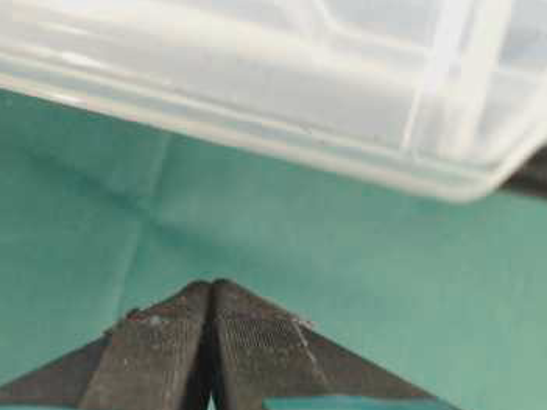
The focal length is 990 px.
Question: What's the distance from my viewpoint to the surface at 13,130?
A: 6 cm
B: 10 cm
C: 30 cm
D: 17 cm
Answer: C

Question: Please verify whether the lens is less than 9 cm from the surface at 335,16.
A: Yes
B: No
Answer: B

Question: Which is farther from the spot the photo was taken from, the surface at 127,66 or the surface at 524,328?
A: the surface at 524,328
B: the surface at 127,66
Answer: A

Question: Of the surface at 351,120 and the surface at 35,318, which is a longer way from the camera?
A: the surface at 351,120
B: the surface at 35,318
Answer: B

